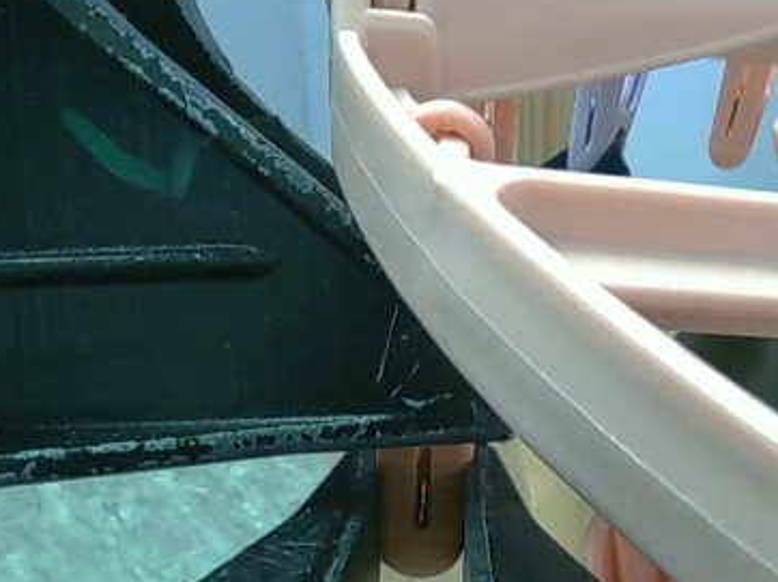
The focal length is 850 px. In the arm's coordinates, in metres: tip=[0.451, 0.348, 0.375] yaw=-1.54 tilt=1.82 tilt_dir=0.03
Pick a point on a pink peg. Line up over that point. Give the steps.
Pink peg: at (428, 505)
Where the gripper would land: (422, 465)
Gap right in the image ≈ 0.001 m
Gap up in the image ≈ -0.018 m
Image right, in the arm's axes = (cos(yaw), sin(yaw)) = (cos(-1.54), sin(-1.54)) = (0.031, -1.000)
Image up, in the arm's axes = (-sin(yaw), cos(yaw)) = (1.000, 0.031)
Move = gap right × image right + gap up × image up = 0.001 × (0.031, -1.000) + (-0.018) × (1.000, 0.031) = (-0.018, -0.002) m
Target = tip + move = (0.451, 0.348) + (-0.018, -0.002) = (0.433, 0.346) m
Distance to move = √((-0.018)² + (-0.002)²) = 0.018 m
Lined up already (within 0.02 m)? 0.018 < 0.02, so yes
